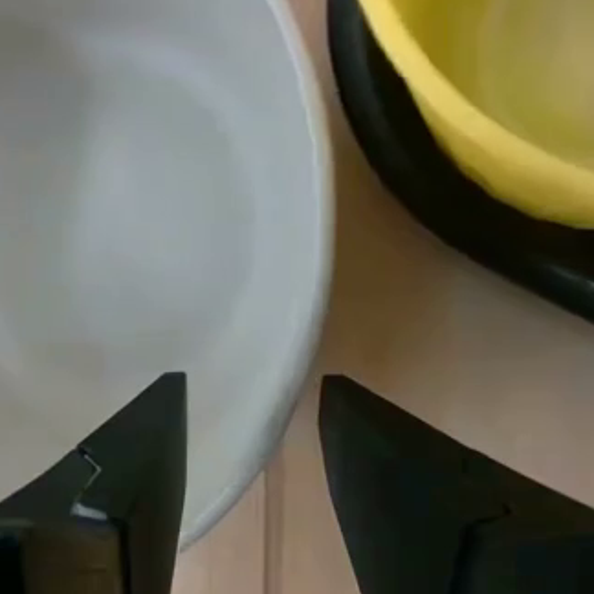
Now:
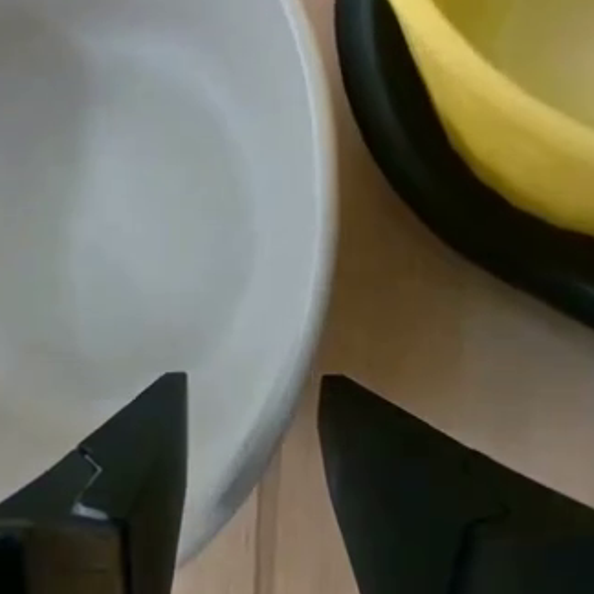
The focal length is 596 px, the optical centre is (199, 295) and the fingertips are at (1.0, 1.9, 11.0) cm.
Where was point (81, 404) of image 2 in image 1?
[96, 393]
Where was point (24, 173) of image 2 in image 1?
[35, 174]
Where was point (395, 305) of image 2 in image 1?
[387, 291]
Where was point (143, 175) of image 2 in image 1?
[147, 174]
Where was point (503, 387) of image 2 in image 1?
[489, 367]
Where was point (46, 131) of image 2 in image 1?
[55, 133]
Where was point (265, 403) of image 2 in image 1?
[266, 400]
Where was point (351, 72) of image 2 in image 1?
[341, 72]
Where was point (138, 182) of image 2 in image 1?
[142, 181]
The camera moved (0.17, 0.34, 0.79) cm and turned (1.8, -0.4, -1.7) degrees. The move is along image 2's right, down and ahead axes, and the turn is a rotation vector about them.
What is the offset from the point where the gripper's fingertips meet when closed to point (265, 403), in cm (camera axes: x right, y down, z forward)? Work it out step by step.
Match in image 1: (266, 400)
Lens distortion: small, but the parallax is too slight for a reliable depth
Estimated depth ≈ 10.1 cm
Right of the camera = (x − centre x) × depth / focal length = (265 − 199) × 10.1 / 596 = 1.1 cm
Down from the camera = (y − centre y) × depth / focal length = (403 − 295) × 10.1 / 596 = 1.8 cm
From the fingertips = (right, down, depth) − fingertips = (1.1, 1.8, 10.1) − (1.0, 1.9, 11.0) = (0.1, -0.1, -0.9) cm
Would the fingertips close on that exact spot? yes
